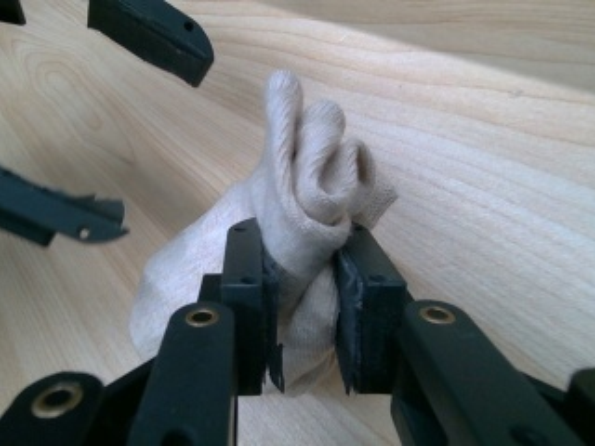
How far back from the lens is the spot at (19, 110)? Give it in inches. 11 in
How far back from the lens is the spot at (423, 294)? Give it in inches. 5 in
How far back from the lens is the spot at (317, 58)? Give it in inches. 8 in
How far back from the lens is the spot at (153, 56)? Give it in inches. 5 in
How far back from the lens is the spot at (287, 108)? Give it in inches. 3 in
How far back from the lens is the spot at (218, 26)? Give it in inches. 9 in
